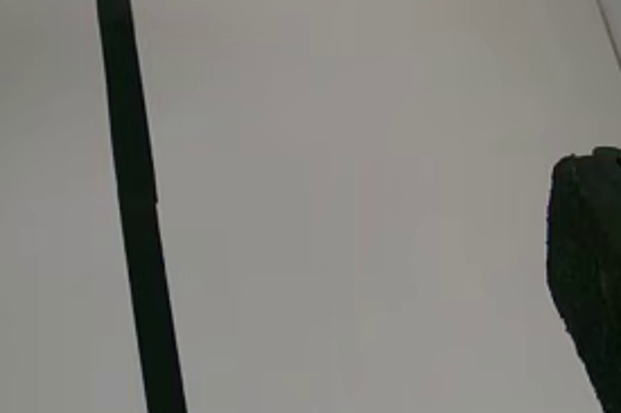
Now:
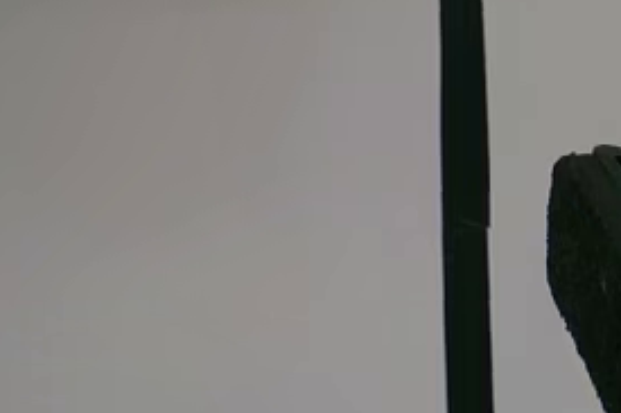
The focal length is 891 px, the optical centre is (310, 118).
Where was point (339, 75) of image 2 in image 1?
[25, 103]
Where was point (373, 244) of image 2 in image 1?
[65, 228]
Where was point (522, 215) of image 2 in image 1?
[183, 192]
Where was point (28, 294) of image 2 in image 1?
out of view
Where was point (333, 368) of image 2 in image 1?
[40, 330]
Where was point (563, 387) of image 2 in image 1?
[229, 316]
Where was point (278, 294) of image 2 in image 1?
out of view
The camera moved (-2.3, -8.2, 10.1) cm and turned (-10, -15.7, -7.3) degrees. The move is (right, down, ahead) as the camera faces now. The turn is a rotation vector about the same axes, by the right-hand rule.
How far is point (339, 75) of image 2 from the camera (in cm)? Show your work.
In image 1: (25, 103)
Lens distortion: small
Without the rotation = (25, 103) rotated by (10, 15.7, 7.3) degrees = (289, -71)
Shift in y = -71 - 75 = -146 px
Pixels from centre = -71 - 118 = -189 px
Depth = (focal length * move down - pixels from centre * move ahead) / shift = (891 * (-8.2) - (-189) * 10.1) / (-146) = (-7306.2 - (-1908.9)) / (-146) = -5397.3 / (-146) = 37.0 cm
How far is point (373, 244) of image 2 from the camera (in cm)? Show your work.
In image 1: (65, 228)
Lens distortion: small
Without the rotation = (65, 228) rotated by (10, 15.7, 7.3) degrees = (314, 55)
Shift in y = 55 - 244 = -189 px
Pixels from centre = 55 - 118 = -63 px
Depth = (focal length * move down - pixels from centre * move ahead) / shift = (891 * (-8.2) - (-63) * 10.1) / (-189) = (-7306.2 - (-636.3)) / (-189) = -6669.9 / (-189) = 35.3 cm
